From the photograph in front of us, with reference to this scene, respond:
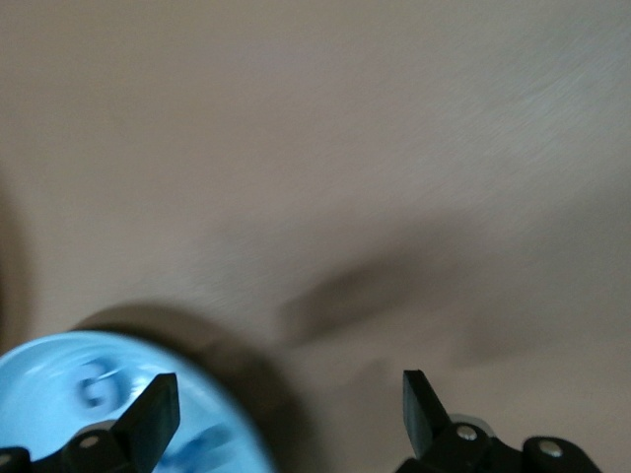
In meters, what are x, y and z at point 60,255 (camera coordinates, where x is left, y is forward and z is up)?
(0.143, 0.210, -0.010)

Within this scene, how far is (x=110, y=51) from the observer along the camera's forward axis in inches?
7.44

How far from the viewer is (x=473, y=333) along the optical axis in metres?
0.164

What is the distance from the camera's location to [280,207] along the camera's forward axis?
17.8 centimetres

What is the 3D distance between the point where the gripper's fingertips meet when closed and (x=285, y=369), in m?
0.022

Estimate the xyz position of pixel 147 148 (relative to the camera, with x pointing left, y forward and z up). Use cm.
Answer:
(8.5, 19.0, 4.5)

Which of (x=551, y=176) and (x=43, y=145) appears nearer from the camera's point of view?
(x=551, y=176)

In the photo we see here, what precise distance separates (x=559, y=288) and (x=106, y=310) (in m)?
0.220

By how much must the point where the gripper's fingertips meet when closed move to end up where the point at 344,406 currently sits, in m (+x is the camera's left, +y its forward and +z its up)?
(-0.024, 0.017, -0.020)

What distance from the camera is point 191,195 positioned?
0.615 ft

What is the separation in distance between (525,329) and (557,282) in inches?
0.92

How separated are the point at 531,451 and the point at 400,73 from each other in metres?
0.140

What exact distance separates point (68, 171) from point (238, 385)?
0.145 m

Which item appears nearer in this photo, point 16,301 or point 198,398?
point 198,398

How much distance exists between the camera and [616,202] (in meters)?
0.146

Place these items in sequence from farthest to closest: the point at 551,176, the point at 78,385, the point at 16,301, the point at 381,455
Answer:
the point at 16,301 → the point at 78,385 → the point at 381,455 → the point at 551,176

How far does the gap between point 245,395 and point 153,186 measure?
0.115 meters

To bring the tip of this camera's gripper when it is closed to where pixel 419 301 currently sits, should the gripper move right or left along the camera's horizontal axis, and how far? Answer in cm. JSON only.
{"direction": "right", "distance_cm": 5.5}

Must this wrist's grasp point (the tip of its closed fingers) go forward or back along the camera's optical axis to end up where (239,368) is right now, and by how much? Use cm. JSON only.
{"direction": "forward", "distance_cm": 2.7}

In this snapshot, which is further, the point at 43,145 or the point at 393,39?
the point at 43,145

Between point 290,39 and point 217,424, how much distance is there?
185 mm

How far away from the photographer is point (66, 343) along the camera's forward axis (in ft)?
0.614

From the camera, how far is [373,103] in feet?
0.535

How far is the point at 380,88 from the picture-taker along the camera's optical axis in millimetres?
162

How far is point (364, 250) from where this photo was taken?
17.1 cm

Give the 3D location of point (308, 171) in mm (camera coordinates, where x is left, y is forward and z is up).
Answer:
(4, 173, 30)

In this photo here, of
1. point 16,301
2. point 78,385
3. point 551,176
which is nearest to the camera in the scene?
point 551,176
